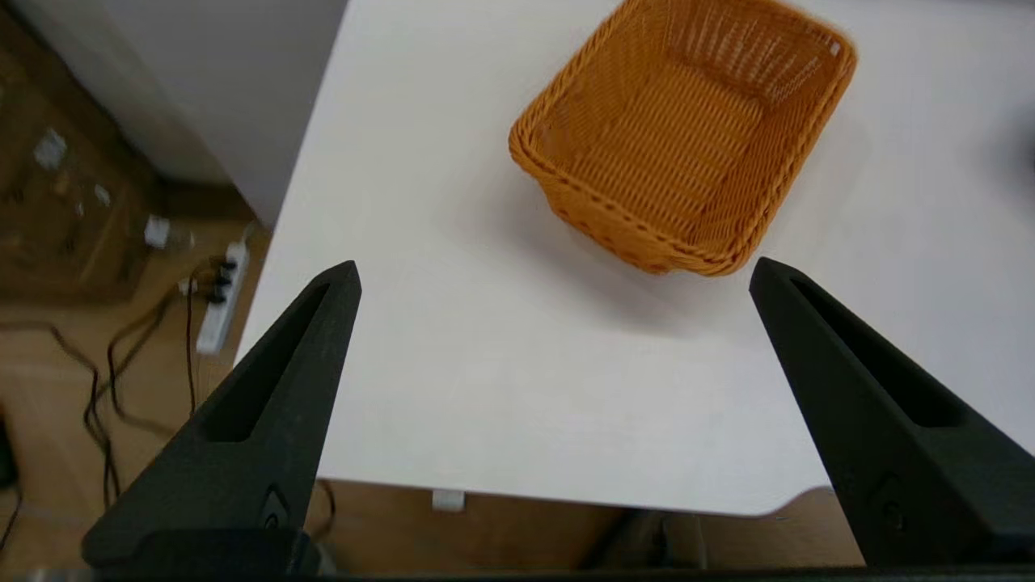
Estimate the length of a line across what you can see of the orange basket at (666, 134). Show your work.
Real size ≈ 19.2 cm
Opposite edges: (573, 57), (792, 180)
Size in pixels = sqrt((792 - 573)^2 + (180 - 57)^2) = 251 px
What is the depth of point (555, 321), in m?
0.418
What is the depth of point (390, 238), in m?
0.434
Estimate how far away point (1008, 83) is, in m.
0.563
